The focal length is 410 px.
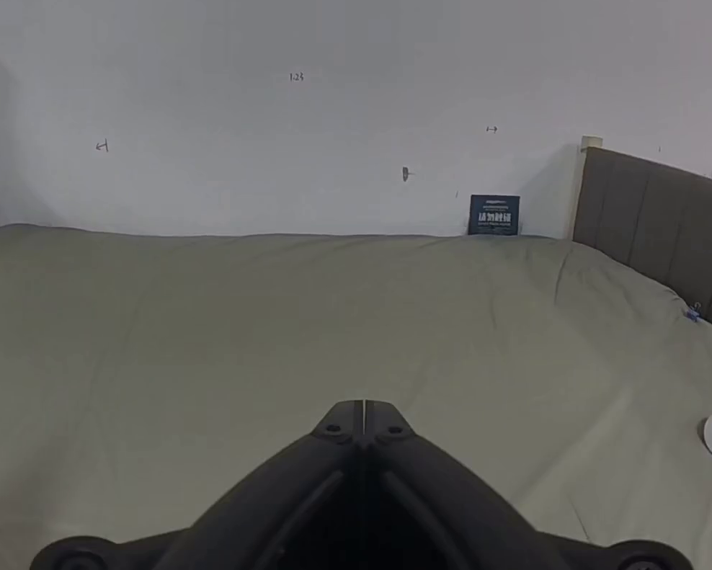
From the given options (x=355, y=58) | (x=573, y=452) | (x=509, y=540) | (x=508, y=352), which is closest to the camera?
(x=509, y=540)

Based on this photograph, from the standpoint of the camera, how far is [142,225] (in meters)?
1.223

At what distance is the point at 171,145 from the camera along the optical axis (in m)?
1.130

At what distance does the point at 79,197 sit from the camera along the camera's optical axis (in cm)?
117.0

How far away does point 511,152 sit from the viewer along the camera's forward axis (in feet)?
3.944

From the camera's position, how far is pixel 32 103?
1.026 meters

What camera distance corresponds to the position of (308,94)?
109.8 cm

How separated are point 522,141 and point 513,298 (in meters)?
0.640

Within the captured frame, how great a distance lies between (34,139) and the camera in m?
1.077

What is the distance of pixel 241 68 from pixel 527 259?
97.6cm

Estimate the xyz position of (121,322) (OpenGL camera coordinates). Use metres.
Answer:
(-0.432, -0.080, -0.683)

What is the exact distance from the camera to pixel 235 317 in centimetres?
74.0

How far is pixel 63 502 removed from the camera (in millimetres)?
341

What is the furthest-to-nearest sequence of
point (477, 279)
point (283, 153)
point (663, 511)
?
point (283, 153), point (477, 279), point (663, 511)

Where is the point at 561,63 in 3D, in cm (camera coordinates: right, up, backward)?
(66.9, 70.2, -108.2)

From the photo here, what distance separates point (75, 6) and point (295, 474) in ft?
5.020

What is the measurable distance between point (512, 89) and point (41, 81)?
5.179ft

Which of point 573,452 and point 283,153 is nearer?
point 573,452

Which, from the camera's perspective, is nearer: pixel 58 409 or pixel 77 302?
pixel 58 409

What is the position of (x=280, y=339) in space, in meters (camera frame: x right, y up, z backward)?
(-0.126, -0.094, -0.682)

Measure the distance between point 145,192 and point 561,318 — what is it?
121.5cm

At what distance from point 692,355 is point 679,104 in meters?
1.179

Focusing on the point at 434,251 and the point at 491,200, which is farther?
the point at 491,200
